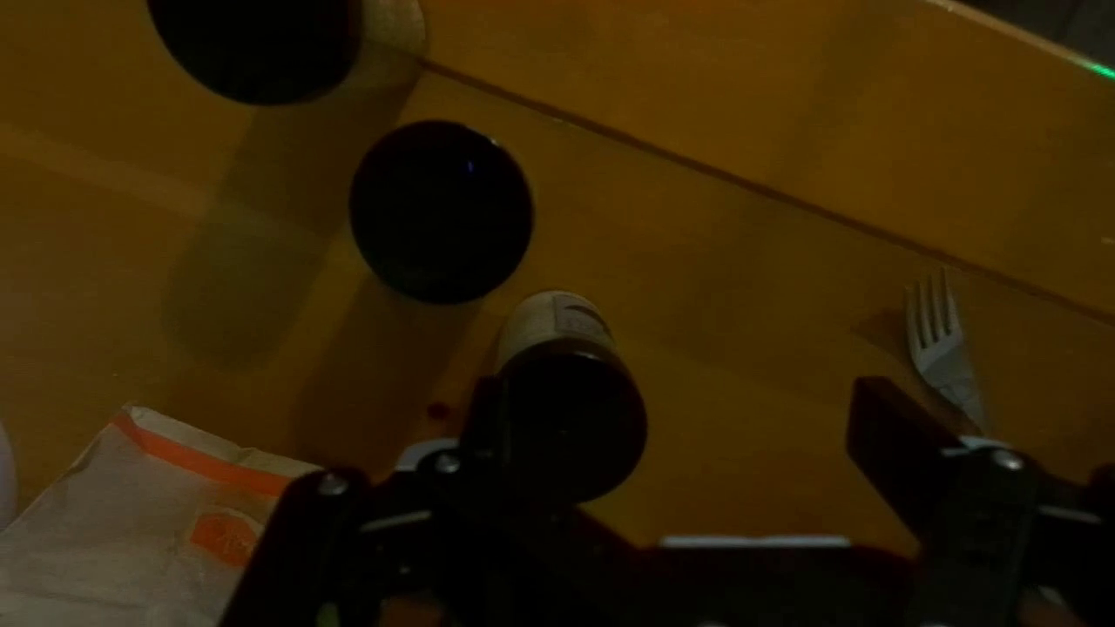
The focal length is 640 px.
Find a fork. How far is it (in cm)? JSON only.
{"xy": [950, 366], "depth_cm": 25.9}
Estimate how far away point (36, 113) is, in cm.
23.0
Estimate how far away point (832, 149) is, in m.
0.241
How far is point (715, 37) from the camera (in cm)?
23.0
